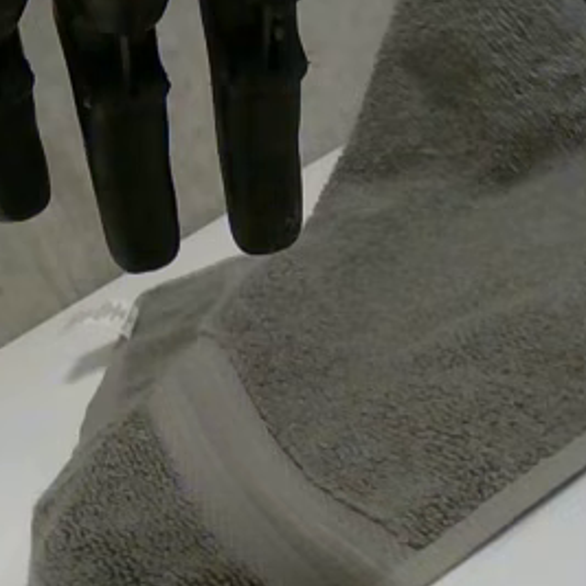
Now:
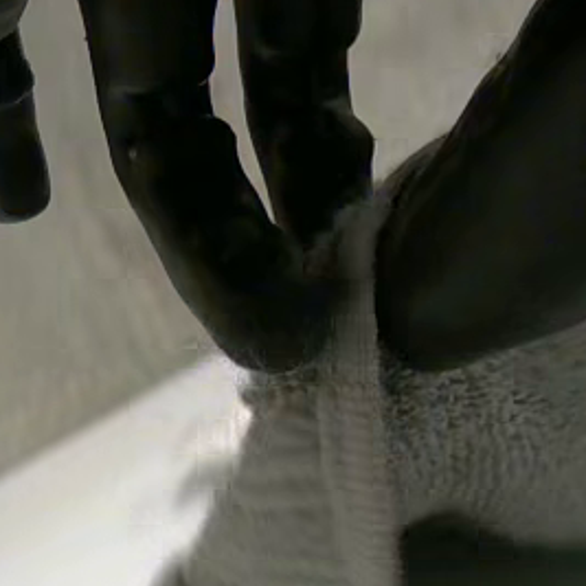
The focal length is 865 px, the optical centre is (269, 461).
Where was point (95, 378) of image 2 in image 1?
[4, 301]
